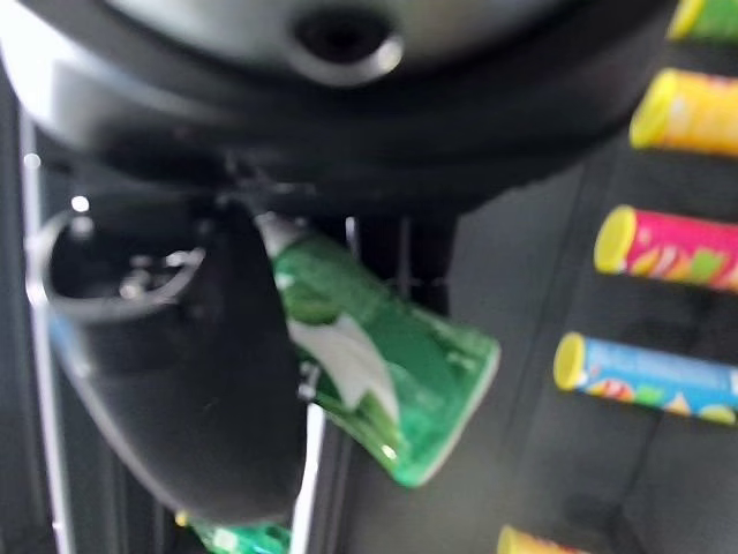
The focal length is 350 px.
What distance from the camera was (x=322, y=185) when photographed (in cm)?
6.2

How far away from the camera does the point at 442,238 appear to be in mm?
126

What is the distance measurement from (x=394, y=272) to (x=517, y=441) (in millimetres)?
477

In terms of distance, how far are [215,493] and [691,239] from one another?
36.5 centimetres

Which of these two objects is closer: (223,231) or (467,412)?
(223,231)

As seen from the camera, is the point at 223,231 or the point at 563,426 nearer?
the point at 223,231

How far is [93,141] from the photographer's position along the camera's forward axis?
50 millimetres

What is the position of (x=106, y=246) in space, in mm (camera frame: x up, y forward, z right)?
(7, 60, -45)

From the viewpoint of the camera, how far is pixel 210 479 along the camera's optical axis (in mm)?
68

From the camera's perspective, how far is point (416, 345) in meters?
0.094

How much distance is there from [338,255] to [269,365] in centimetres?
4.8

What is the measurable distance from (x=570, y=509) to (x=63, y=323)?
0.618 meters

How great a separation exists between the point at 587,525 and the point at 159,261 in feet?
2.055

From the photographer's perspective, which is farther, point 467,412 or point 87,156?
point 467,412

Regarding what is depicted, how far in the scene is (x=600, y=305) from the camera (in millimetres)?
430

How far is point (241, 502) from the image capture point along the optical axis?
0.074 meters

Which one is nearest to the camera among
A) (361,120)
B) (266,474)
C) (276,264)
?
(361,120)

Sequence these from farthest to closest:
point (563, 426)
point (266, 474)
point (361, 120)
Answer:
point (563, 426), point (266, 474), point (361, 120)

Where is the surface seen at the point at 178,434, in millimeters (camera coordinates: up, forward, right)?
(-26, 62, -34)

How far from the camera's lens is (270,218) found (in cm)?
10.7

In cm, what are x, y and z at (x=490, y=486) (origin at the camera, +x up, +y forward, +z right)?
(-29.7, 52.4, 18.5)

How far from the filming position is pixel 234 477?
0.070 meters
